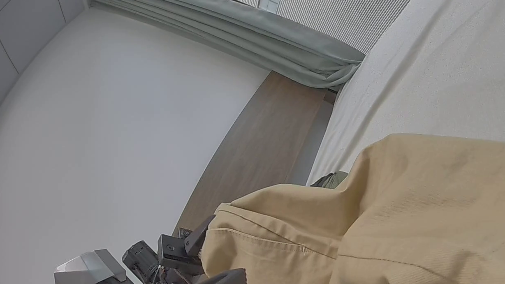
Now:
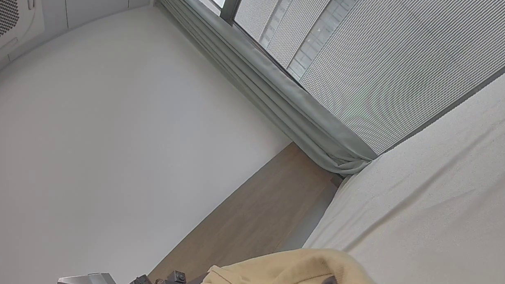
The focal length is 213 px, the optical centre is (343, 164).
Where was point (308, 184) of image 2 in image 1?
[301, 108]
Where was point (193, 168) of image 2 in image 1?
[176, 132]
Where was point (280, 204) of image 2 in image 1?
[276, 136]
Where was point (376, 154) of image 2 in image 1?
[364, 53]
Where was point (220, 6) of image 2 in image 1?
out of view
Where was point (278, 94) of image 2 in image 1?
[239, 26]
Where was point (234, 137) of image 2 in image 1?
[208, 87]
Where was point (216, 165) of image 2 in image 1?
[199, 120]
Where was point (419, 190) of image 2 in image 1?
[417, 46]
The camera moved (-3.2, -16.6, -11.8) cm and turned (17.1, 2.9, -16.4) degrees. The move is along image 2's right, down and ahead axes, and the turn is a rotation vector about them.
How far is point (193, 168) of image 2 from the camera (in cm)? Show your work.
In image 1: (176, 132)
Lens distortion: too large to triangulate
Depth ≈ 107.3 cm
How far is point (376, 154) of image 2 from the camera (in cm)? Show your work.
In image 1: (364, 53)
Lens distortion: too large to triangulate
Depth ≈ 147.5 cm
